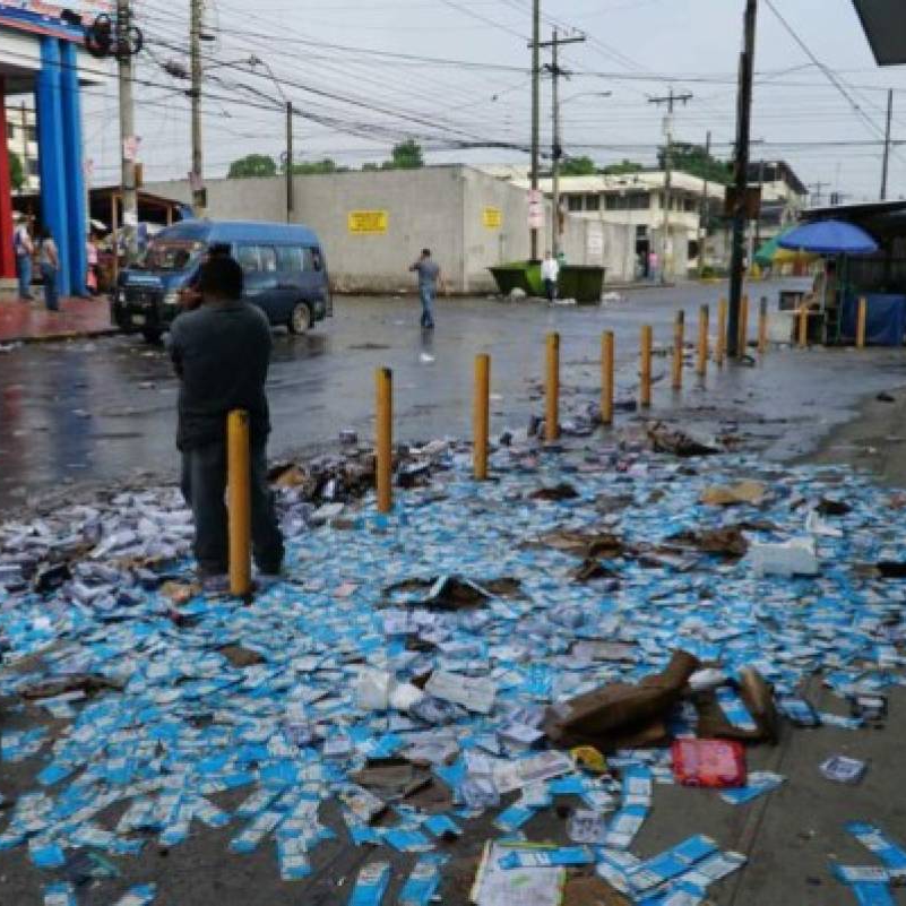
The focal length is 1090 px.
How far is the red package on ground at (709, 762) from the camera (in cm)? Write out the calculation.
Endpoints: (671, 761), (746, 764)
Actual span ≈ 25.5 cm
Span in the image = √((746 − 671)² + (764 − 761)²) = 75 px
Distance from the camera = focal length × actual span / span in the image = 1090 × 25.5 / 75 = 370.6 cm
